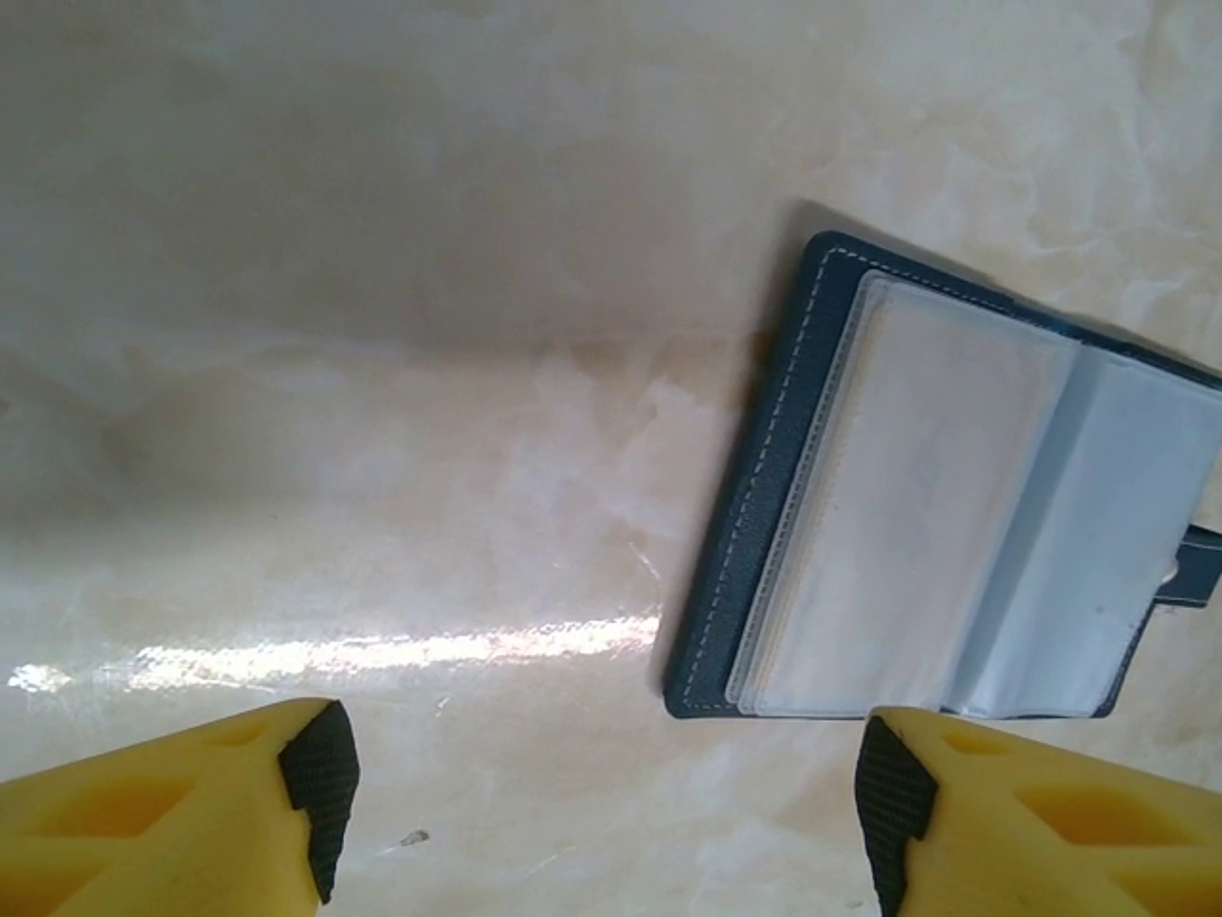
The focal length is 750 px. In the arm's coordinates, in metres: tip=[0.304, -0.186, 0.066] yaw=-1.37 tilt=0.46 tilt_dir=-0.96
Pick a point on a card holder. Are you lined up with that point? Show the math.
Card holder: at (955, 516)
Going straight down, the gripper lands at: (485, 577)
Gap right in the image ~ 0.106 m
Gap up in the image ~ 0.002 m
Image right, in the arm's axes = (cos(yaw), sin(yaw)) = (cos(-1.37), sin(-1.37)) = (0.199, -0.980)
Image up, in the arm's axes = (-sin(yaw), cos(yaw)) = (0.980, 0.199)
Move = gap right * image right + gap up * image up = 0.106 * (0.199, -0.980) + 0.002 * (0.980, 0.199) = (0.023, -0.103) m
Goal = tip + move = (0.304, -0.186) + (0.023, -0.103) = (0.327, -0.289) m
Length of the move = sqrt(0.023**2 + (-0.103)**2) = 0.106 m
Lined up (within 0.02 m)? 0.106 >= 0.02, so no
